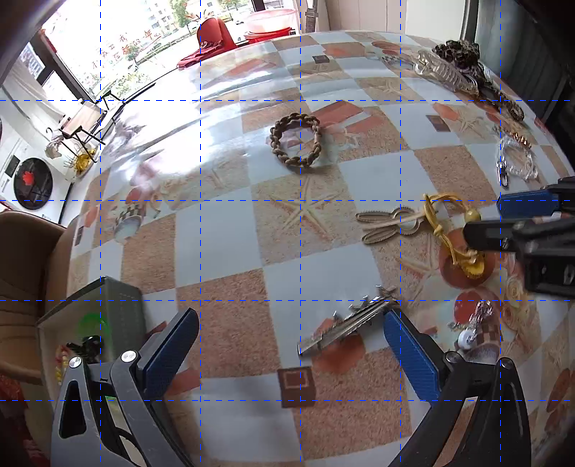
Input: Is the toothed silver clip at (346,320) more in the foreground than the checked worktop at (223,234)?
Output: Yep.
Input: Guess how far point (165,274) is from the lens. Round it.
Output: Approx. 14 cm.
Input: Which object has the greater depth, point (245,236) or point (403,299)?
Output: Point (245,236).
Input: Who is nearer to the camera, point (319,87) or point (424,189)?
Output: Point (424,189).
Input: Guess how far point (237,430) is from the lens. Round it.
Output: Approx. 10 cm.
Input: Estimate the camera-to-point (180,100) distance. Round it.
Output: Approx. 24 cm.
